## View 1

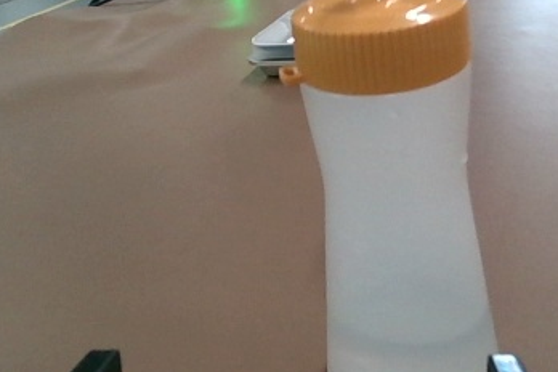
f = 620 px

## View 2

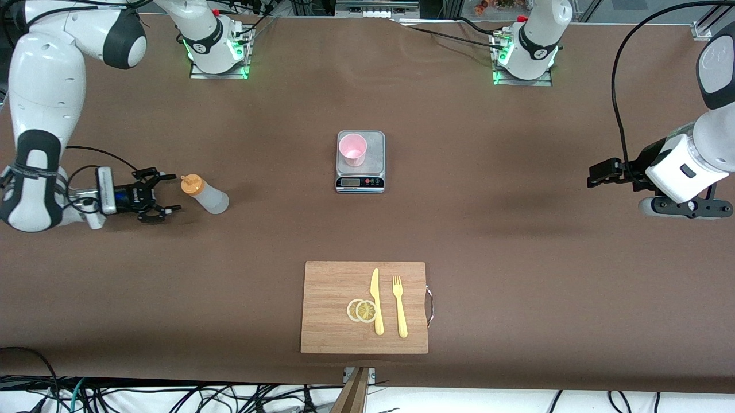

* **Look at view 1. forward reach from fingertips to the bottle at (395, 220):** 27mm.
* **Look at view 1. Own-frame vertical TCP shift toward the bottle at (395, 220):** Up.
